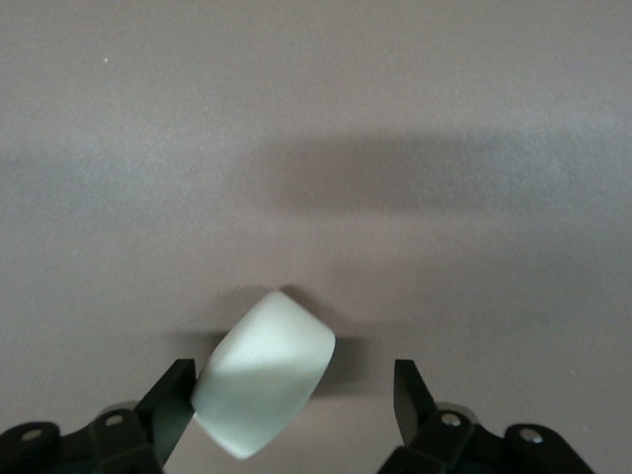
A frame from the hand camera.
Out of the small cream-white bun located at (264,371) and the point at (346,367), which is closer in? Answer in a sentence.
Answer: When the small cream-white bun located at (264,371) and the point at (346,367) are compared by distance to the camera, the closer is the small cream-white bun located at (264,371).
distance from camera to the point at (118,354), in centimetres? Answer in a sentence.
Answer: Seen from the camera, the point at (118,354) lies at a depth of 16.6 cm.
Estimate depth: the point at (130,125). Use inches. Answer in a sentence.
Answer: Seen from the camera, the point at (130,125) lies at a depth of 5.9 in.
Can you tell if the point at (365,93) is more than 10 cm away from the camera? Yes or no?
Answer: yes
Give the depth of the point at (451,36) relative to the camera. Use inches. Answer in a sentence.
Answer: From the viewpoint of this photo, the point at (451,36) is 5.8 in away.
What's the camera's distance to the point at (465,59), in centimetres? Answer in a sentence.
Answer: The distance from the camera to the point at (465,59) is 14.9 cm.
